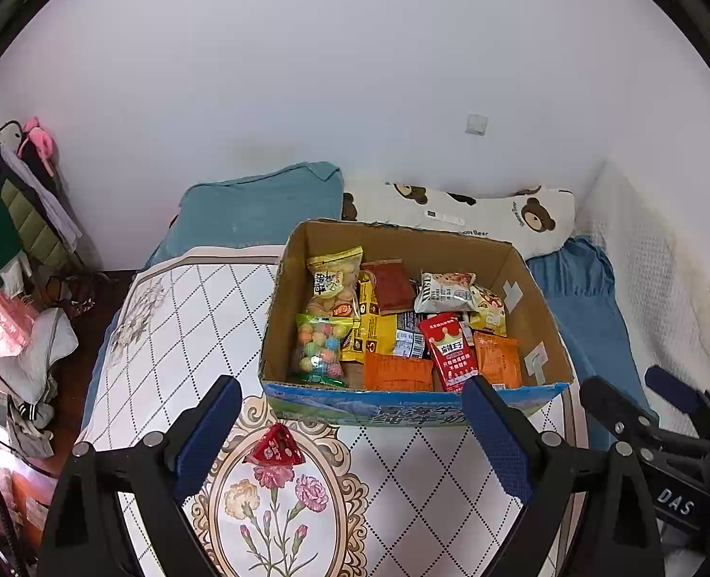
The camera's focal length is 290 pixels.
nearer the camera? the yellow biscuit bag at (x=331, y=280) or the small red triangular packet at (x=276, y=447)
The small red triangular packet
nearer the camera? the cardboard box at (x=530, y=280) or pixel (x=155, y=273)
The cardboard box at (x=530, y=280)
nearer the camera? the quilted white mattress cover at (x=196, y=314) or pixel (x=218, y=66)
The quilted white mattress cover at (x=196, y=314)
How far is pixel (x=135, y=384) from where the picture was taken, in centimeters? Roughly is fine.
Around 33 cm
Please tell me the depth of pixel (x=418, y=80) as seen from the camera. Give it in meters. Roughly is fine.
Around 0.85 m
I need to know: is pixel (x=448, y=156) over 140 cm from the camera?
No
